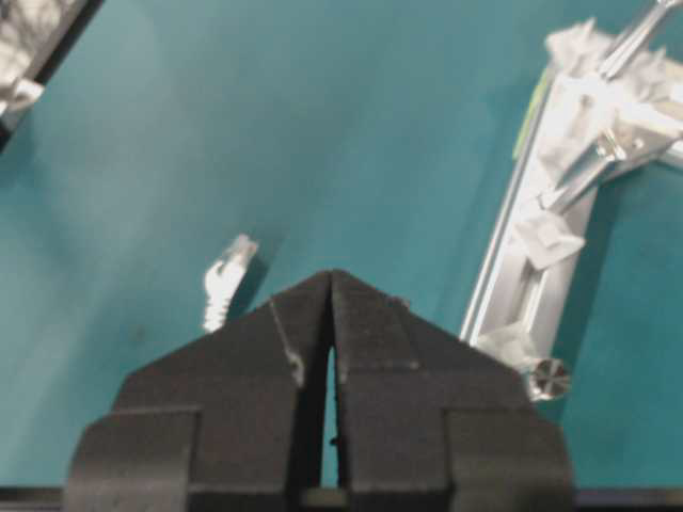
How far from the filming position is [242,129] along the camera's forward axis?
30.5 centimetres

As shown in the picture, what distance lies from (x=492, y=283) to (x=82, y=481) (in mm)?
212

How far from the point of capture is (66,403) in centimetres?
26.2

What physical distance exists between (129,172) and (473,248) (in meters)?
0.149

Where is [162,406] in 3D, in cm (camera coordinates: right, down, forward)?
(-2.0, 1.6, 7.8)

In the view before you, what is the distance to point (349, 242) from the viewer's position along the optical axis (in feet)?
0.962

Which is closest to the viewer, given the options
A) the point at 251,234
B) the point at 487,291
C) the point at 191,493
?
the point at 191,493

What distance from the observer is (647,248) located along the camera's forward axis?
305 millimetres

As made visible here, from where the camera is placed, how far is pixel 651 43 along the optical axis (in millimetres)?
346

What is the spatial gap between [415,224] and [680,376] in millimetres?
126

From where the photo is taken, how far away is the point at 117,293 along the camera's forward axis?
27.6 centimetres

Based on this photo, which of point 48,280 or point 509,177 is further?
point 509,177

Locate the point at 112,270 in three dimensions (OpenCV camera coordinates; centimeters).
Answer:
(-9.0, 0.2, 27.9)

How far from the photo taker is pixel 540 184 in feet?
0.900

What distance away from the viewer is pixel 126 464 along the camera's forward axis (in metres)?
0.070

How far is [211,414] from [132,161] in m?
0.236

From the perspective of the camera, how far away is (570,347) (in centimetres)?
28.8

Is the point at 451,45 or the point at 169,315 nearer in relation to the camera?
the point at 169,315

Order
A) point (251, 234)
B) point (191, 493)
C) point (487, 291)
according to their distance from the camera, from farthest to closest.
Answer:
point (251, 234) → point (487, 291) → point (191, 493)

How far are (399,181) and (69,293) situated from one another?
0.475 ft

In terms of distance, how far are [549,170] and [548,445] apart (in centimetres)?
21.9

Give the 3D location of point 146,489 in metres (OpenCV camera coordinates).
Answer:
(-0.019, 0.022, 0.068)

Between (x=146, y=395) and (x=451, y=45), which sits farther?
(x=451, y=45)
